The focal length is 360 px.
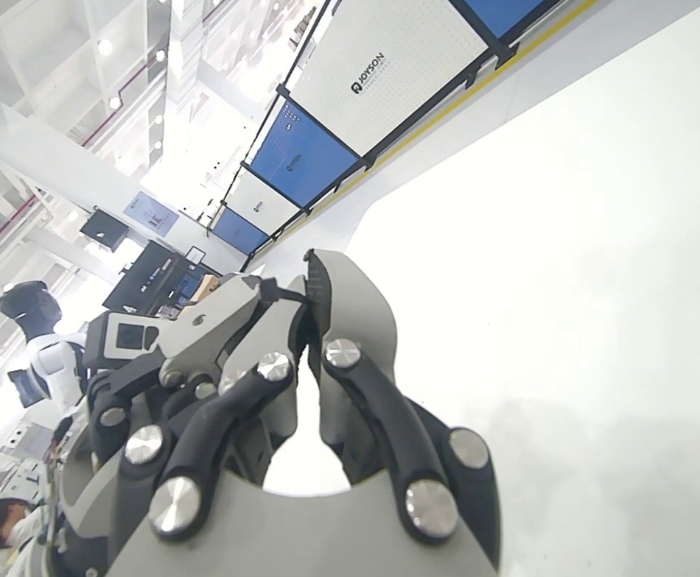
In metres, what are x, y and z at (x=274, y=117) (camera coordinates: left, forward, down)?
(0.678, 2.908, -1.572)

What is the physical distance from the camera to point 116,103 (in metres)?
6.490

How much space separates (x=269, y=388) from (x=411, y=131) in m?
2.892

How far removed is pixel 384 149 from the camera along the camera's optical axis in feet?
9.515

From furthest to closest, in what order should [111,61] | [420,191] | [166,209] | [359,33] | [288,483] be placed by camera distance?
[111,61] → [166,209] → [359,33] → [420,191] → [288,483]

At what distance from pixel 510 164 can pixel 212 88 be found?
842.8cm

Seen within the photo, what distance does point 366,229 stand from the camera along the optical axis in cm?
64.8

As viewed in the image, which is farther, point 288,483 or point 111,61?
point 111,61

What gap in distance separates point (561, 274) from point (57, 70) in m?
8.132

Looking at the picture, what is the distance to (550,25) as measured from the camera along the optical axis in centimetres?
179.6

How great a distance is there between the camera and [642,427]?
0.193m

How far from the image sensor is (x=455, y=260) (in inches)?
15.22

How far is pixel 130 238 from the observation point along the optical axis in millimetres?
4789

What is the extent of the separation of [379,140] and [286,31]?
6.212 metres

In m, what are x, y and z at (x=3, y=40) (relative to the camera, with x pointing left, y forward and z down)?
(5.202, 4.261, -3.751)

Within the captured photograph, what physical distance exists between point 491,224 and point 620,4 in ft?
5.996

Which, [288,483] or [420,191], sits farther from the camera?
[420,191]

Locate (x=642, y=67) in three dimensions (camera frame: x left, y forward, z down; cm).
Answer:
(-26.3, 32.5, -20.3)

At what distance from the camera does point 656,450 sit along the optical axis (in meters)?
0.184

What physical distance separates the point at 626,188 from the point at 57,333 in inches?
72.91

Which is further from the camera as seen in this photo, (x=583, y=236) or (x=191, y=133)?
(x=191, y=133)

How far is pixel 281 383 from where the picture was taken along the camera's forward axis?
0.297 ft

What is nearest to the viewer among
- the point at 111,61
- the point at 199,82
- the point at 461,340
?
the point at 461,340
